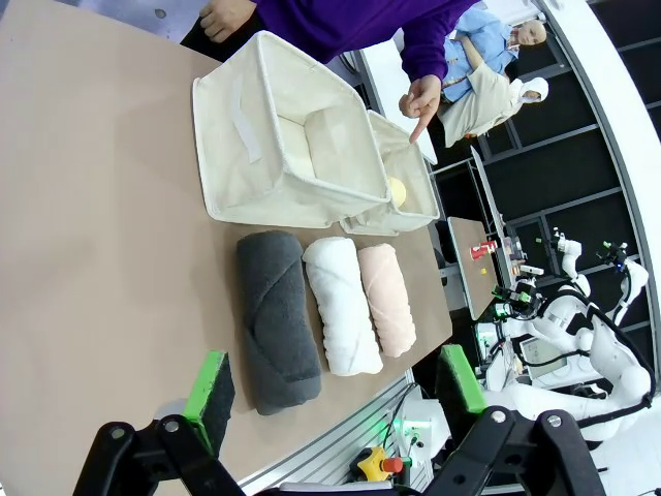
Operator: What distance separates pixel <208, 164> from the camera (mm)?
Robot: ~454 mm
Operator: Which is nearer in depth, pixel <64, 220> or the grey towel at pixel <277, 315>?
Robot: pixel <64, 220>
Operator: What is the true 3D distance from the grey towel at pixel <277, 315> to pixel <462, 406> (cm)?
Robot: ~32.8 cm
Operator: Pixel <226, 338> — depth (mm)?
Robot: ~422 mm
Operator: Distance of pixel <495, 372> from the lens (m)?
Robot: ~2.010 m
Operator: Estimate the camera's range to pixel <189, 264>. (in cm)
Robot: ~40.7 cm
